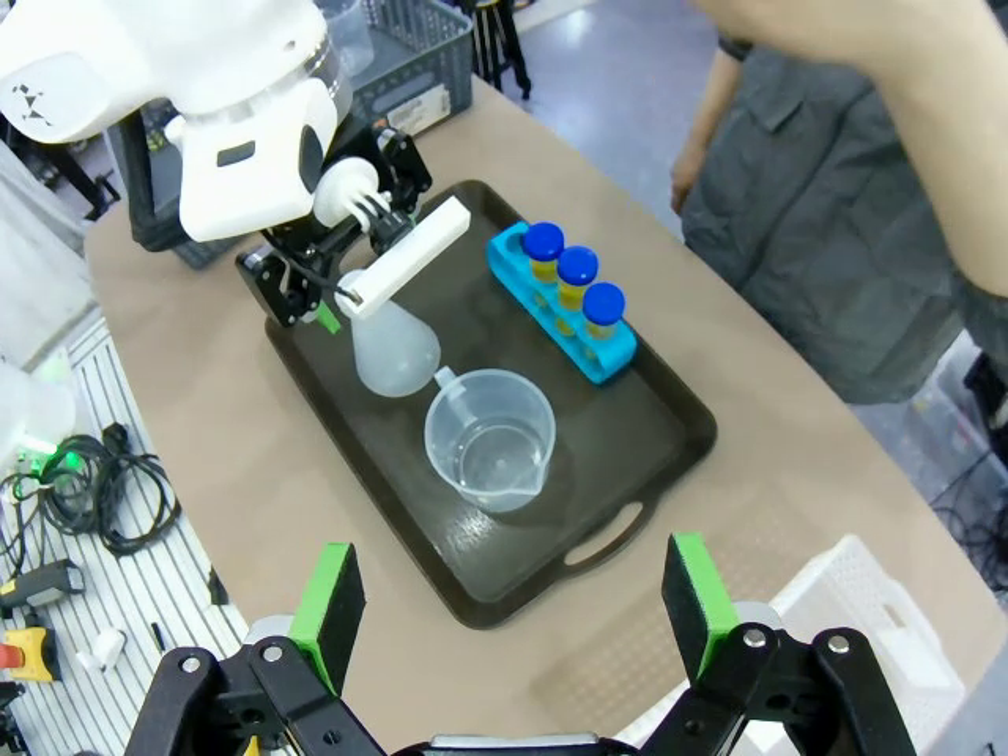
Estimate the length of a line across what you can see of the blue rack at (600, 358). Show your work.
Physical size ≈ 17.2 cm
Opposite edges: (494, 238), (622, 366)
Size in pixels = √((622 - 494)² + (366 - 238)²) = 181 px
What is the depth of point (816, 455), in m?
0.499
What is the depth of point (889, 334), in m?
0.492
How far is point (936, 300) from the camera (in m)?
0.431
